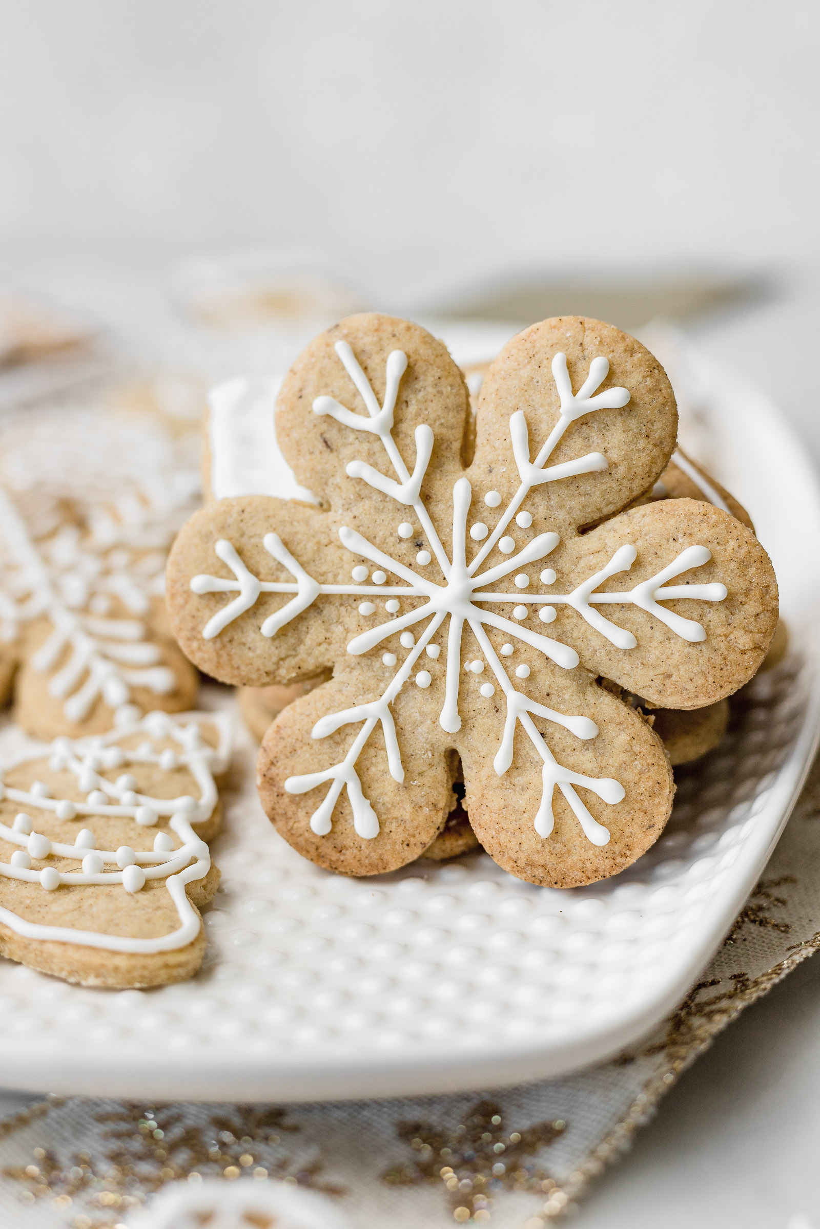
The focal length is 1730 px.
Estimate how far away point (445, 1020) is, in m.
0.220
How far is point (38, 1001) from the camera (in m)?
0.224
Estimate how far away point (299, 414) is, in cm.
25.2
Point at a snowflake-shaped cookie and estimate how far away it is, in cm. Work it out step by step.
Location: (473, 601)
Edge pixels: (429, 336), (513, 871)
Apparent span = √((513 − 429)² + (871 − 336)²) = 542 px
Physical span ≈ 7.8 cm
Distance from the camera = focal length × physical span / apparent span = 1730 × 7.8 / 542 = 24.9 cm
